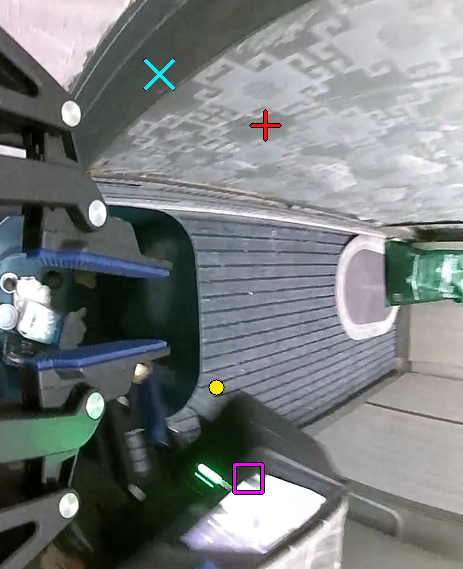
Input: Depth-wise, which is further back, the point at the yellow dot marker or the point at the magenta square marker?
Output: point at the yellow dot marker
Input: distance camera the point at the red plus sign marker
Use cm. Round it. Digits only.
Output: 30
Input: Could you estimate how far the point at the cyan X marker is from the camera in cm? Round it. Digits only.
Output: 19
